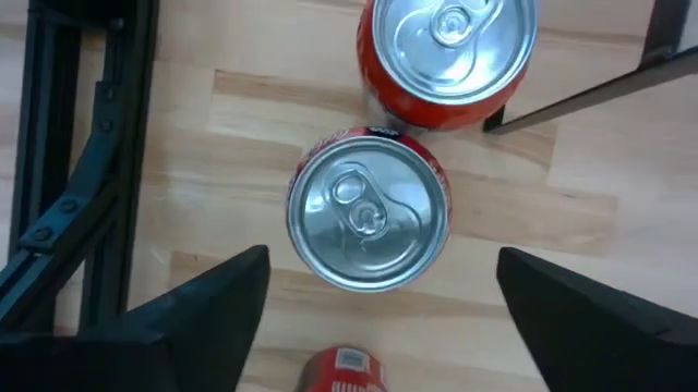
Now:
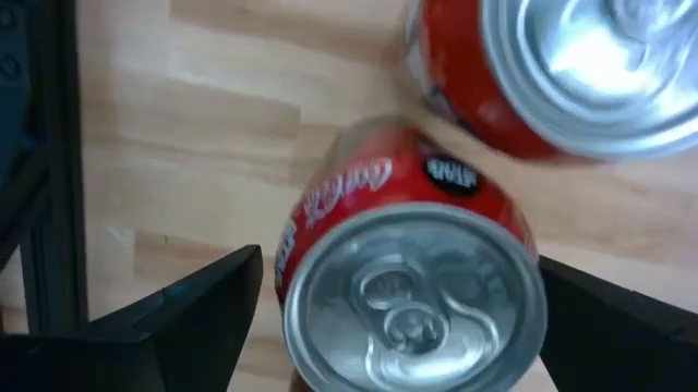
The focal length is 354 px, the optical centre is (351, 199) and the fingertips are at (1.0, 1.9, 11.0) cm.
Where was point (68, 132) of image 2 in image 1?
[132, 171]
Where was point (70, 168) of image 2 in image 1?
[130, 199]
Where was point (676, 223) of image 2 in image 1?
[608, 221]
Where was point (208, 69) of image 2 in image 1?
[236, 123]
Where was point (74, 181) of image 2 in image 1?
[131, 210]
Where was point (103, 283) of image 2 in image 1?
[140, 301]
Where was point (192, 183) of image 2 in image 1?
[219, 209]
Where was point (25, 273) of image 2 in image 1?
[84, 291]
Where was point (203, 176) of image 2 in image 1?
[227, 203]
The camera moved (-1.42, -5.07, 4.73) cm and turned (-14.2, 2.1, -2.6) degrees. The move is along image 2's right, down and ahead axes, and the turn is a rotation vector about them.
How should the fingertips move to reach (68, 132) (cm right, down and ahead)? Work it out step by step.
Same point in image 1: (132, 171)
Lens distortion: small
With the camera's turn undone = (132, 171) rotated by (14.2, -2.1, 2.6) degrees = (104, 66)
Shift in y = 66 - 132 = -66 px
Pixels from centre = 66 - 199 = -133 px
Depth = (focal length * move down - pixels from centre * move ahead) / shift = (354 * (-5.07) - (-133) * 4.73) / (-66) = (-1794.78 - (-629.09)) / (-66) = -1165.69 / (-66) = 17.7 cm
Right of the camera ~ -14.4 cm
Down from the camera ~ -3.4 cm
From the fingertips = (right, down, depth) - fingertips = (-14.4, -3.4, 17.7) - (1.0, 1.9, 11.0) = (-15.4, -5.3, 6.7) cm
Would closing now pinch that exact spot? no
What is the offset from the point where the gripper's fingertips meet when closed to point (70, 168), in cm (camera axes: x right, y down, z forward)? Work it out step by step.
Same point in image 1: (130, 199)
Lens distortion: small
With the camera's turn undone = (130, 199) rotated by (14.2, -2.1, 2.6) degrees = (105, 97)
Shift in y = 97 - 168 = -71 px
Pixels from centre = 97 - 199 = -102 px
Depth = (focal length * move down - pixels from centre * move ahead) / shift = (354 * (-5.07) - (-102) * 4.73) / (-71) = (-1794.78 - (-482.46)) / (-71) = -1312.32 / (-71) = 18.5 cm
Right of the camera ~ -14.9 cm
Down from the camera ~ -1.7 cm
From the fingertips = (right, down, depth) - fingertips = (-14.9, -1.7, 18.5) - (1.0, 1.9, 11.0) = (-15.9, -3.6, 7.5) cm
Would closing now pinch that exact spot? no
